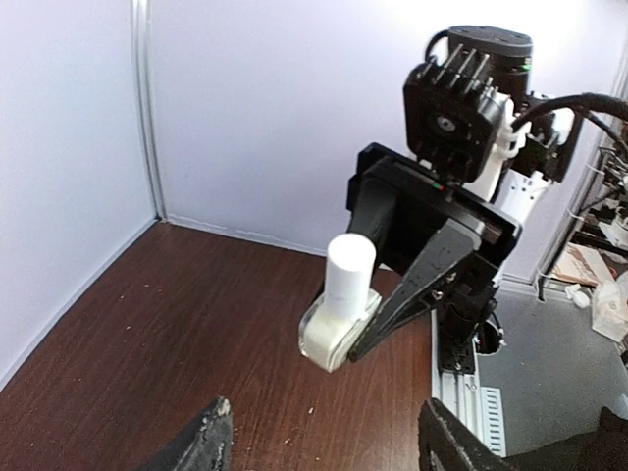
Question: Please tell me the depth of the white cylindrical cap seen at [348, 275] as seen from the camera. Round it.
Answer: 11 cm

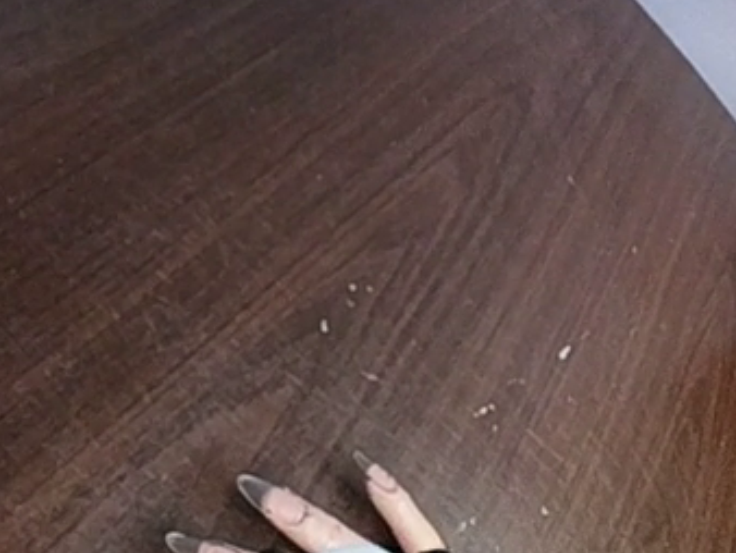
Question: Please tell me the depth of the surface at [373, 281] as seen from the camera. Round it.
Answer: 28 cm

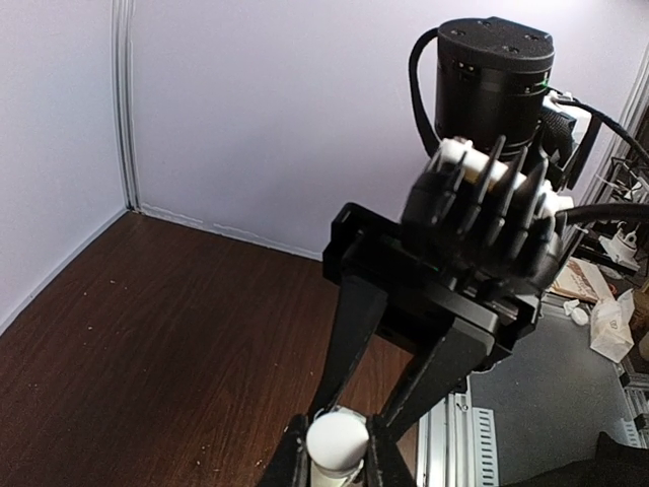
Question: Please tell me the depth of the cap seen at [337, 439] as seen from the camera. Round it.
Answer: 8 cm

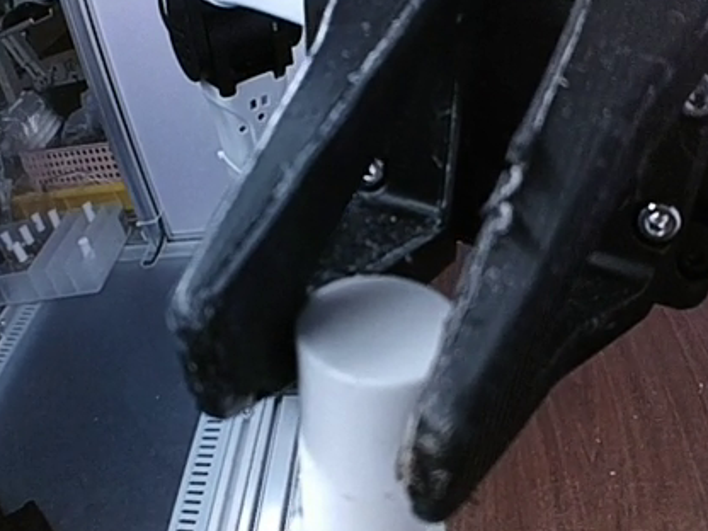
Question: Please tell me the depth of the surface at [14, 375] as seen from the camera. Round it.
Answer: 68 cm

